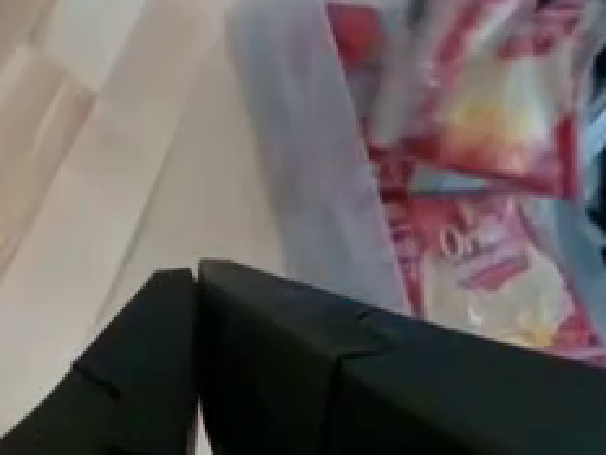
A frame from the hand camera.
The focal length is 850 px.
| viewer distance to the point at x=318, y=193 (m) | 0.433 |
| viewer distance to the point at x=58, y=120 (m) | 0.358 |
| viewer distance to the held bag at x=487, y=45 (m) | 0.411 |
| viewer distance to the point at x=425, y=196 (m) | 0.418 |
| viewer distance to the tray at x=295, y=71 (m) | 0.446 |
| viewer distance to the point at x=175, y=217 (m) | 0.394 |
